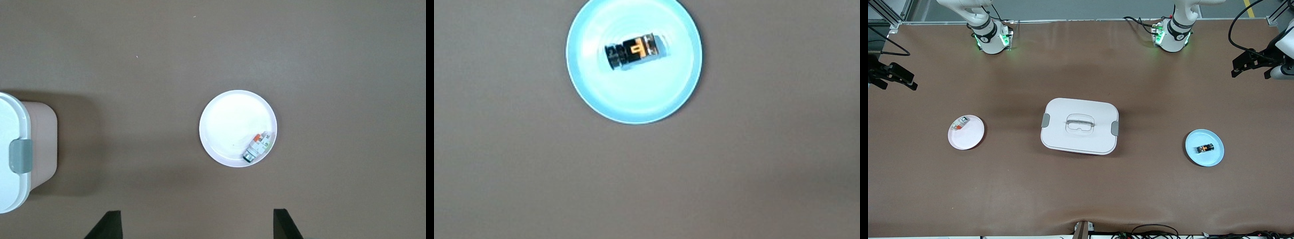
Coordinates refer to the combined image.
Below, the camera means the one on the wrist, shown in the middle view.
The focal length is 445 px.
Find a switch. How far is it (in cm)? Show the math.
Location: (634, 51)
Edge pixels: (607, 58), (656, 43)
Apparent span = √((656 - 607)² + (58 - 43)²) = 51 px
True span ≈ 6.9 cm
Distance = focal length · true span / apparent span = 445 · 6.9 / 51 = 60.2 cm
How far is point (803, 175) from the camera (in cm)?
64.1
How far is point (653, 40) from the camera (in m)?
0.587
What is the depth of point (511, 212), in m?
0.661
